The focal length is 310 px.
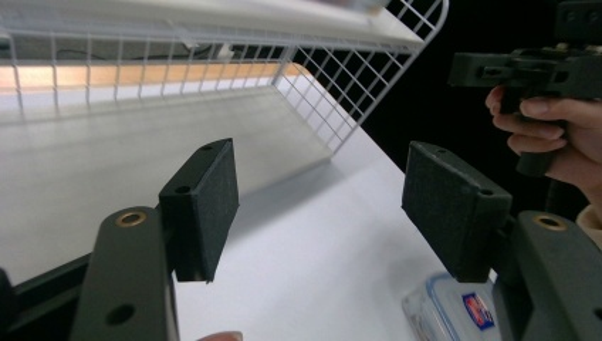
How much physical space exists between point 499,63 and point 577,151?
0.122 metres

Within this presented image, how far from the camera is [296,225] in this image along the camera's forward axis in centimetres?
35.2

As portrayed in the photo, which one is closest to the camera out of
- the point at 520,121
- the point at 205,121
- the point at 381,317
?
the point at 520,121

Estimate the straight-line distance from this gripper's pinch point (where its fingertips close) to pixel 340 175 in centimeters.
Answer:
34.4

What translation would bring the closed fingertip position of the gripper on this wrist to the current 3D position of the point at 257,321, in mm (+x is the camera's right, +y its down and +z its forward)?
(-47, 127, 150)

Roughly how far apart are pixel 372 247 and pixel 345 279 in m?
0.070

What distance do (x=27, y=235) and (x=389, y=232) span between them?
0.381 meters

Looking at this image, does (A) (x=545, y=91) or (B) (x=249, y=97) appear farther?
(B) (x=249, y=97)

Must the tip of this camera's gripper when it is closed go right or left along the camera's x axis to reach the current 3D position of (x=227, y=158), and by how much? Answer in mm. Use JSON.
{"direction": "left", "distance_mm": 34}

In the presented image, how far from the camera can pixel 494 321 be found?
0.329 m

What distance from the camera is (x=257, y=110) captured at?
0.431 metres

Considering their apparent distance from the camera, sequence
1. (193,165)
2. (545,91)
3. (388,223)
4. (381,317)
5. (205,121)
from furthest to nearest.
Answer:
1. (388,223)
2. (205,121)
3. (381,317)
4. (545,91)
5. (193,165)

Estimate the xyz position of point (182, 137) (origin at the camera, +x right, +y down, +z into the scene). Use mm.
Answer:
(-128, -36, 332)

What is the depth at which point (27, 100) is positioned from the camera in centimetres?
27.2

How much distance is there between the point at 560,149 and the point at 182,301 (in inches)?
14.09

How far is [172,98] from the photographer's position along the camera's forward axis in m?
0.362

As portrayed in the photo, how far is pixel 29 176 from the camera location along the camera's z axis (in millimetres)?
233

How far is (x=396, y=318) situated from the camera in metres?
0.337

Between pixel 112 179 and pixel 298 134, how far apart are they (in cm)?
24.5

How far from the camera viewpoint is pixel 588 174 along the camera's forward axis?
0.910ft

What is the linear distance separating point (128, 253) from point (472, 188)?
0.081m

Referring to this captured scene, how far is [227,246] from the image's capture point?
0.962 ft

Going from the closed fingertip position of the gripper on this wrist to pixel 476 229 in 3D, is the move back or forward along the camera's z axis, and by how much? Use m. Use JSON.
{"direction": "back", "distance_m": 0.033}

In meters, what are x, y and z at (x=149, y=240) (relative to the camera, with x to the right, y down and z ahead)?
(-0.032, 0.015, 0.065)

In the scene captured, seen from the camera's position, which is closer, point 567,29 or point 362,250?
point 567,29

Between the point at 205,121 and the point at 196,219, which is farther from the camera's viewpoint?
the point at 205,121

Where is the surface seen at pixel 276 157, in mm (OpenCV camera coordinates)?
(-31, -17, 386)
